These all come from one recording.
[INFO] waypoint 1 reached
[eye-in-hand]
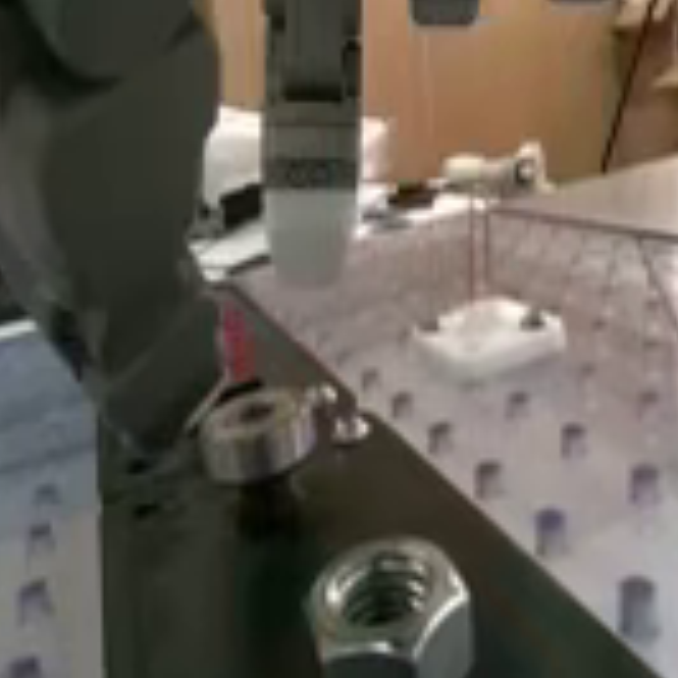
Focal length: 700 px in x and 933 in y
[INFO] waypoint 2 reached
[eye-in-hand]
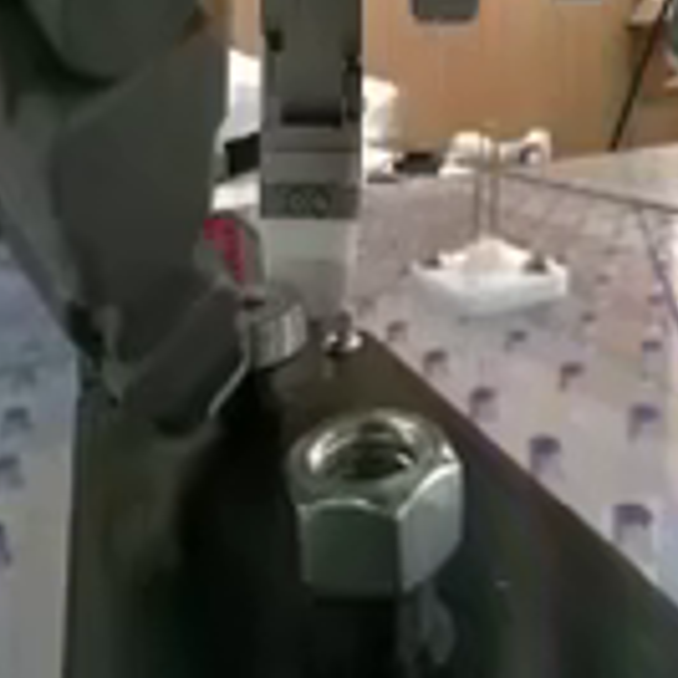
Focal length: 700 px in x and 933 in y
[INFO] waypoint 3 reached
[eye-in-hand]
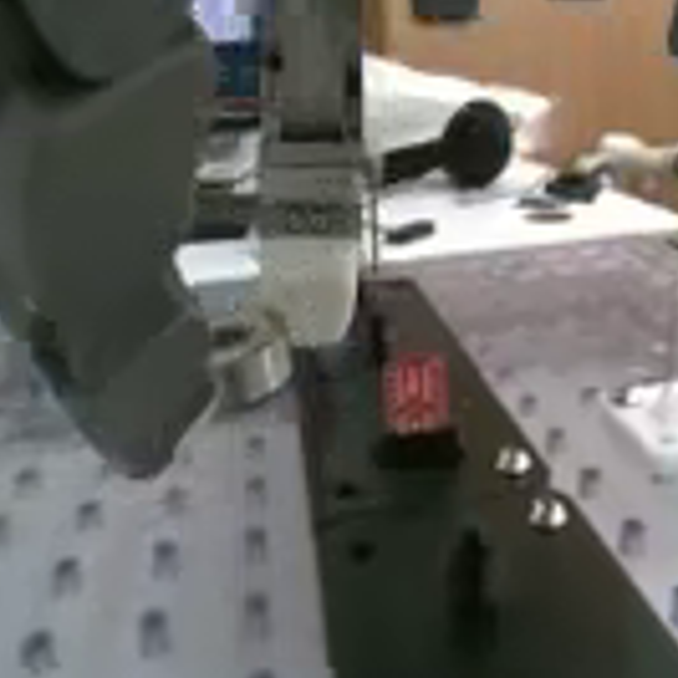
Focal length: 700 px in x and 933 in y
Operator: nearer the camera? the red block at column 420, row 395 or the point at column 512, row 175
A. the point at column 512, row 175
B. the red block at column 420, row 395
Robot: B. the red block at column 420, row 395
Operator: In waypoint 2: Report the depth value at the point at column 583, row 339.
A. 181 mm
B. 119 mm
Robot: A. 181 mm
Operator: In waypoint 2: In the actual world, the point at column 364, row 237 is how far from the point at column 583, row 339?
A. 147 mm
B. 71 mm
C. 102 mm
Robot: A. 147 mm
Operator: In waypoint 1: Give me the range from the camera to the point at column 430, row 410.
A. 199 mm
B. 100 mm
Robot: A. 199 mm
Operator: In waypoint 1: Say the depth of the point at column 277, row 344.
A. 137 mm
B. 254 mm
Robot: B. 254 mm
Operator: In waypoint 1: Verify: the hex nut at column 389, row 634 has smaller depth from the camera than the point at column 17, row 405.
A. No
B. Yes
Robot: B. Yes
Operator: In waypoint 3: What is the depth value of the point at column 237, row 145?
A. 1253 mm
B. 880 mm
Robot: A. 1253 mm
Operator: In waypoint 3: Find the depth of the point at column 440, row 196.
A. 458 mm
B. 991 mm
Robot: B. 991 mm
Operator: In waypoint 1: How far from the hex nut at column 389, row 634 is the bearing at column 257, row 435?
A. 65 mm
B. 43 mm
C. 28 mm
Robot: A. 65 mm
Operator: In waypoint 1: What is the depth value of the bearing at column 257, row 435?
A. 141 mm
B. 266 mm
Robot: A. 141 mm
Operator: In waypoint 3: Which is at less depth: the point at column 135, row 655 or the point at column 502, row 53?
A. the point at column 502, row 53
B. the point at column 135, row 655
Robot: B. the point at column 135, row 655
